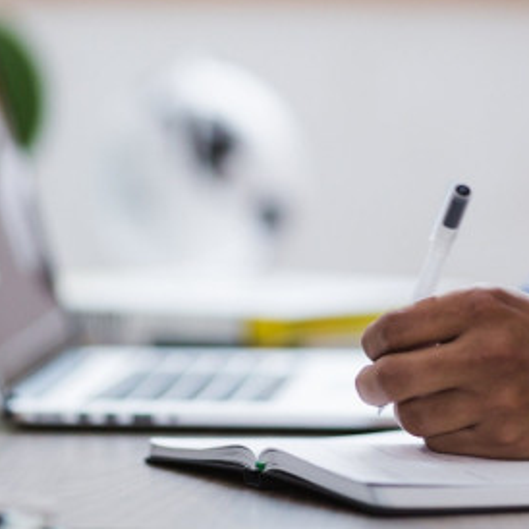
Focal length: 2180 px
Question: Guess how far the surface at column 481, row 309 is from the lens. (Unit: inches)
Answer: 42.9in

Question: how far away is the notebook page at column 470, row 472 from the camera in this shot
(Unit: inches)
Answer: 40.4in

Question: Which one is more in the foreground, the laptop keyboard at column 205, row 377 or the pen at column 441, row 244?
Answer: The pen

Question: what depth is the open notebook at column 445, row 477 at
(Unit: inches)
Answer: 39.6in

